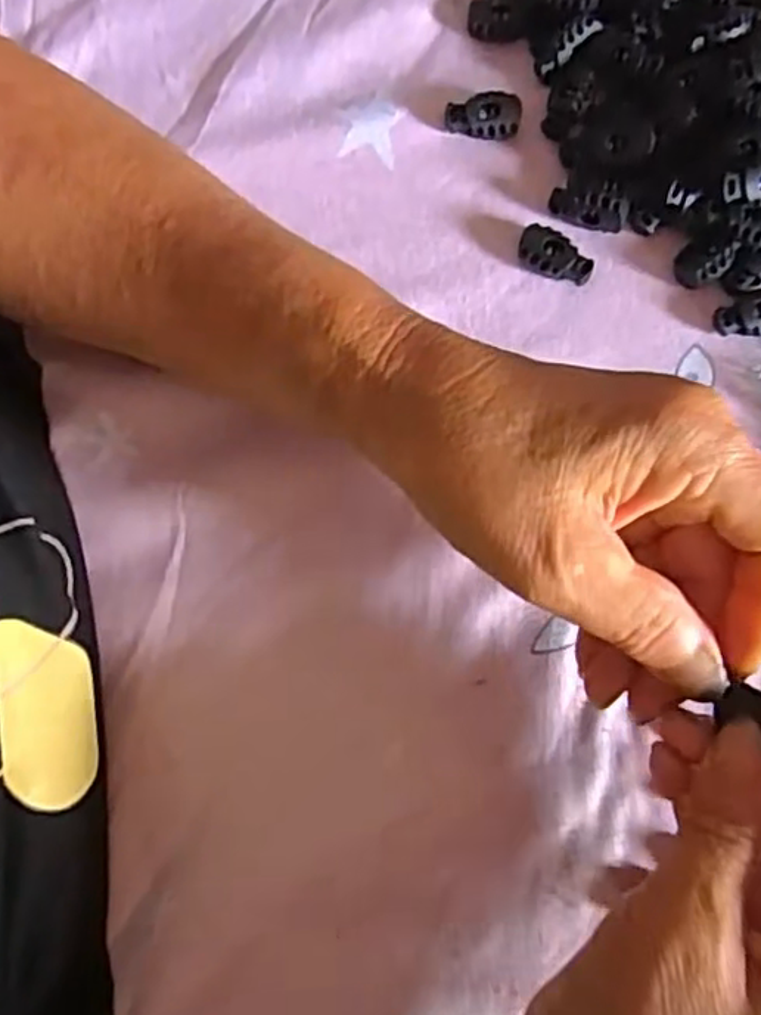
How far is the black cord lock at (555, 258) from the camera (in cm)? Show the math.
Edge pixels: (518, 240), (593, 269)
Actual size: about 3.0 cm
Apparent size = sqrt((593 - 518)^2 + (269 - 240)^2) = 80 px
Focal length: about 880 px
Distance from the camera = focal length * actual size / apparent size = 880 * 3.0 / 80 = 33.0 cm
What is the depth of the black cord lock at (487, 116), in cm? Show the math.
Edge pixels: (444, 111), (521, 116)
Actual size: about 3.0 cm
Apparent size = sqrt((521 - 444)^2 + (116 - 111)^2) = 77 px
Distance from the camera = focal length * actual size / apparent size = 880 * 3.0 / 77 = 34.3 cm
